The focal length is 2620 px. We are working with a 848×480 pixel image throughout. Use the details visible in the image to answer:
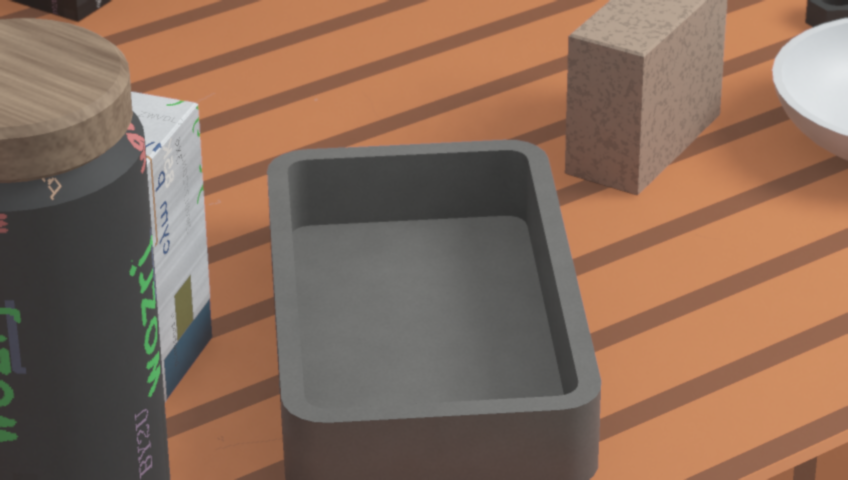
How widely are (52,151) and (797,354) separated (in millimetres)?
274

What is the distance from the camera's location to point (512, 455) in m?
0.725

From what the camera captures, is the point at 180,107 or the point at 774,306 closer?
the point at 180,107

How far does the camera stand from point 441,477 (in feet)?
2.386

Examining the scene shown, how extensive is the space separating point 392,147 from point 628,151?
0.079 meters

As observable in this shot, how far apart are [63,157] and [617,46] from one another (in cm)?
27.5

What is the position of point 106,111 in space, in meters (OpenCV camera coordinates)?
(-0.074, -0.030, 0.613)

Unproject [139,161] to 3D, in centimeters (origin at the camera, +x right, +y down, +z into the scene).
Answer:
(-6.8, -1.9, 63.0)

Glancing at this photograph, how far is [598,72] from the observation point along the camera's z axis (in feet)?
2.778

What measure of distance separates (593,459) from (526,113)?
205 mm

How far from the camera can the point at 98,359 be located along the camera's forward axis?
2.099ft

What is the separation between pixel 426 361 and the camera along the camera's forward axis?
78.0 cm

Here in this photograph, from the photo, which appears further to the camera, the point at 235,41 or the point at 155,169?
the point at 235,41

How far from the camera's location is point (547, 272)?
2.599 ft

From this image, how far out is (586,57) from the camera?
84.7 centimetres

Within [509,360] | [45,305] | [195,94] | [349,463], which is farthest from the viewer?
[195,94]

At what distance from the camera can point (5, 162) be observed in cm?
60.5
